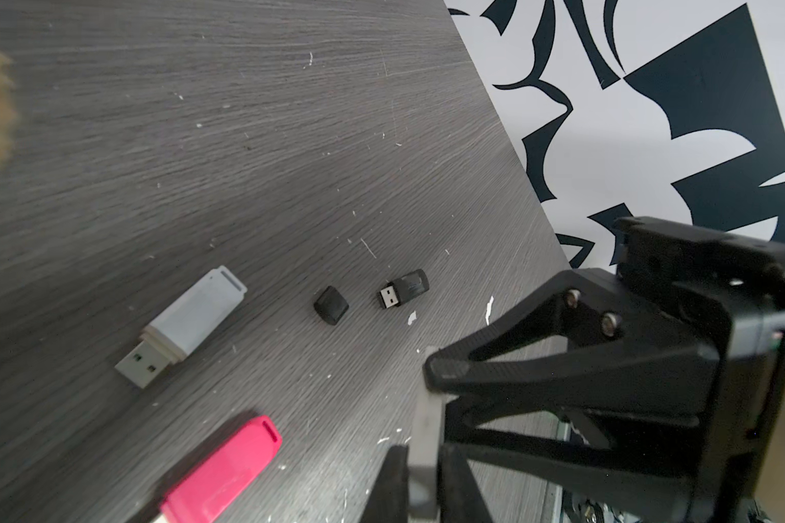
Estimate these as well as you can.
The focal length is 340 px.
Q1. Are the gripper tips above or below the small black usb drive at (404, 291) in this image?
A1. In the image, the gripper tips are below the small black usb drive at (404, 291).

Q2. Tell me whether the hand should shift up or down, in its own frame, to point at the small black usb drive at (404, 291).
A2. Go down.

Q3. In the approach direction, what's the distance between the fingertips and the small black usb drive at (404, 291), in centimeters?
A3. 15.2 centimeters ahead.

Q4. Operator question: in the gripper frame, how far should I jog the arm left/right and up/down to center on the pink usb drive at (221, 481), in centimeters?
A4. It's 7.6 centimeters to the left and 3.9 centimeters down in the gripper's frame.

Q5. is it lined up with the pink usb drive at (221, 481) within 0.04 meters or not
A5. no

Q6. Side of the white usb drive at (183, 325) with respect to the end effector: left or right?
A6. From what I can see, left.

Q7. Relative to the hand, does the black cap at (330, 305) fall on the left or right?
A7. From what I can see, left.

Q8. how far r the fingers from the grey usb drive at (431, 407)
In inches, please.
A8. roughly 0.6 inches

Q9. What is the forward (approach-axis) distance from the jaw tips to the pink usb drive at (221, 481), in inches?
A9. I'd say 0.8 inches.

